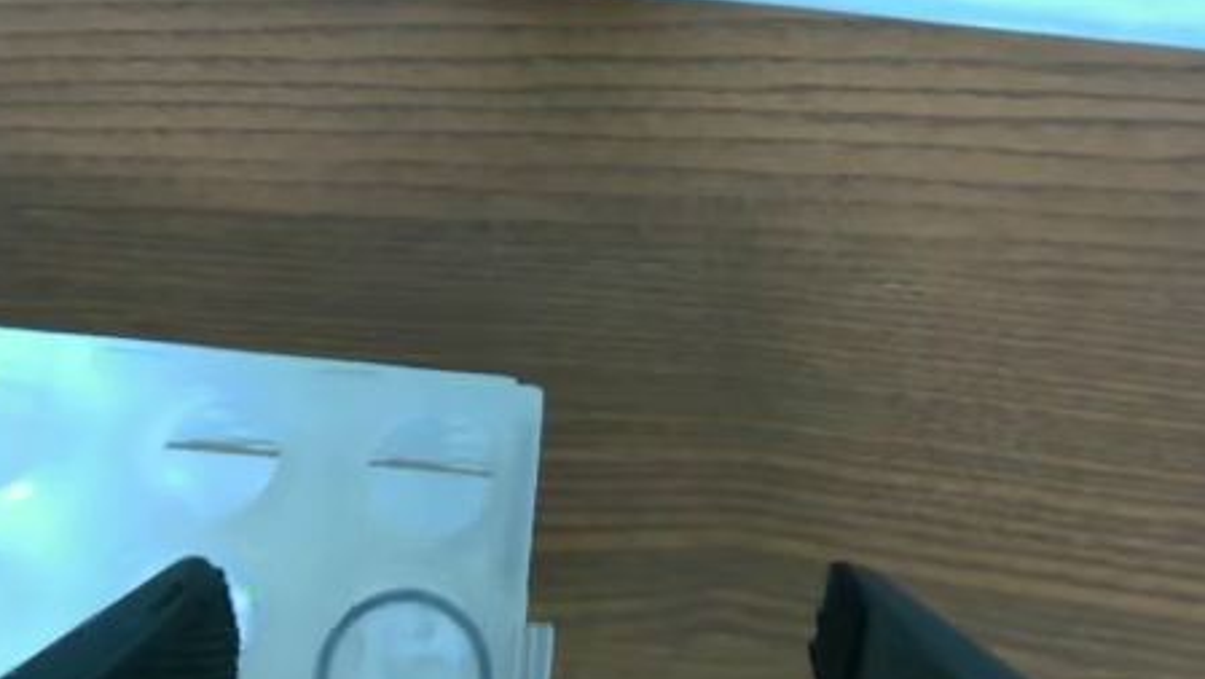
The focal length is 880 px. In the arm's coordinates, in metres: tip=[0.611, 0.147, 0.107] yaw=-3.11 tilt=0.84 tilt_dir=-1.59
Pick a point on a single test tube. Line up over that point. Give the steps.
Single test tube: pixel (403, 677)
Going straight down, the gripper lands at: (510, 625)
Gap right in the picture ≈ -0.015 m
Gap up in the picture ≈ -0.008 m
Picture right, in the arm's axes = (cos(yaw), sin(yaw)) = (cos(-3.11), sin(-3.11)) = (-1.000, -0.032)
Picture up, in the arm's axes = (-sin(yaw), cos(yaw)) = (0.032, -1.000)
Move = gap right × picture right + gap up × picture up = -0.015 × (-1.000, -0.032) + (-0.008) × (0.032, -1.000) = (0.015, 0.008) m
Target = tip + move = (0.611, 0.147) + (0.015, 0.008) = (0.626, 0.155) m
Length of the move = √(0.015² + 0.008²) = 0.017 m
Lined up before the move (within 0.02 m)? 0.017 < 0.02, so yes
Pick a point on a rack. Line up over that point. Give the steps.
Rack: pixel (71, 487)
Going straight down, the gripper lands at: (510, 625)
Gap right in the picture ≈ -0.065 m
Gap up in the picture ≈ 0.017 m
Picture right, in the arm's axes = (cos(yaw), sin(yaw)) = (cos(-3.11), sin(-3.11)) = (-1.000, -0.032)
Picture up, in the arm's axes = (-sin(yaw), cos(yaw)) = (0.032, -1.000)
Move = gap right × picture right + gap up × picture up = -0.065 × (-1.000, -0.032) + 0.017 × (0.032, -1.000) = (0.066, -0.015) m
Target = tip + move = (0.611, 0.147) + (0.066, -0.015) = (0.677, 0.132) m
Length of the move = √(0.066² + (-0.015)²) = 0.068 m
Lined up before the move (within 0.02 m)? 0.068 ≥ 0.02, so no
